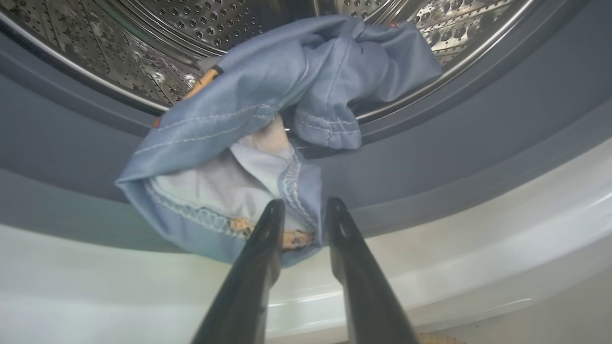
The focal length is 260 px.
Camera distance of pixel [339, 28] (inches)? 5.8 inches
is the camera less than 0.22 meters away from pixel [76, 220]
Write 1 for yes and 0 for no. 1
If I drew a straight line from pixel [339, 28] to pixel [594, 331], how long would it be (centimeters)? 50.2 centimeters
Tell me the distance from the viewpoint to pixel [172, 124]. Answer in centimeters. 9.4 centimeters
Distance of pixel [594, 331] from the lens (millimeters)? 322 millimeters
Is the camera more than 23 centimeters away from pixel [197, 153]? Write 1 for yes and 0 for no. 0
